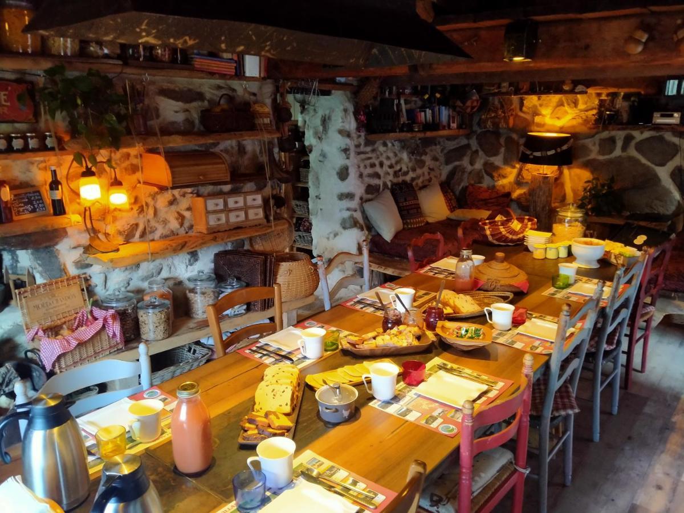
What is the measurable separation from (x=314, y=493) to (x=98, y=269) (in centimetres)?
231

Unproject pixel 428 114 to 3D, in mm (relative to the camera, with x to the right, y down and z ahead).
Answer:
(867, -1419, 5320)

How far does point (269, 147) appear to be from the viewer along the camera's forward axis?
383 centimetres

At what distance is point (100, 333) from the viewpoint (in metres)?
2.90

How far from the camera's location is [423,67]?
3.57 metres

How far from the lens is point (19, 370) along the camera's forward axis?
2.73 meters

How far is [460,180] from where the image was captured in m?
6.01

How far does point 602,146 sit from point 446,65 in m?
2.50

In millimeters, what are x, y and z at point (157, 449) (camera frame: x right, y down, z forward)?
(-529, 554, 1530)

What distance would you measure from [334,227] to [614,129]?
271 centimetres

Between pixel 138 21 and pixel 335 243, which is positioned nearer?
pixel 138 21

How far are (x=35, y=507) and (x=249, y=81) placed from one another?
10.1 ft

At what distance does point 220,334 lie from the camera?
2.32 m

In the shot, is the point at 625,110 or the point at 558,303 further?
the point at 625,110

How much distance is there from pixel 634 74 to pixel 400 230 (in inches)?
88.6

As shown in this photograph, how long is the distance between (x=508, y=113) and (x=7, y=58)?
4.48m

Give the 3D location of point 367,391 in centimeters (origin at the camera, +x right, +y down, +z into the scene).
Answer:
(9, 47, 183)

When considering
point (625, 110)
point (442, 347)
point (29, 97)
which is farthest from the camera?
point (625, 110)

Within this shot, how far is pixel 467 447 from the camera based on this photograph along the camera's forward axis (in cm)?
146

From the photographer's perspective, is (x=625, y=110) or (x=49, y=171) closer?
(x=49, y=171)

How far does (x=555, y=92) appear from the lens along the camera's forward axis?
4945mm

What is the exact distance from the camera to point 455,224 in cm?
530

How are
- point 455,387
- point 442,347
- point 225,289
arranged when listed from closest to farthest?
point 455,387
point 442,347
point 225,289
